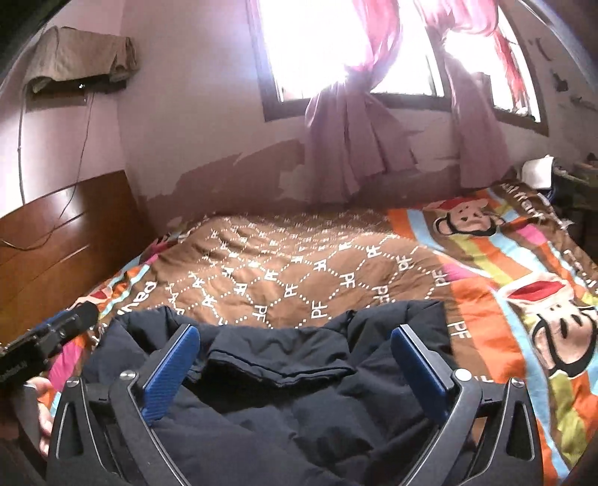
**Question:** what is distance of pixel x=147, y=280 to the camera
Measure in cm. Digits only.
**Answer:** 62.4

**Question:** what is distance of the brown patterned quilt located at x=299, y=269 to the camera
Measure in cm. Digits only.
**Answer:** 46.0

**Question:** what is distance of pixel x=486, y=307 to the camera
Measure in cm. Digits only.
**Answer:** 24.3

**Question:** what is distance of pixel x=159, y=173 to the camera
Measure in cm. Digits only.
**Answer:** 103.0

**Question:** what is distance of pixel x=390, y=297 to the camera
Measure in cm. Digits only.
**Answer:** 33.4

**Question:** what is distance of pixel x=279, y=425 to the camera
Measure in cm. Digits only.
**Answer:** 17.3

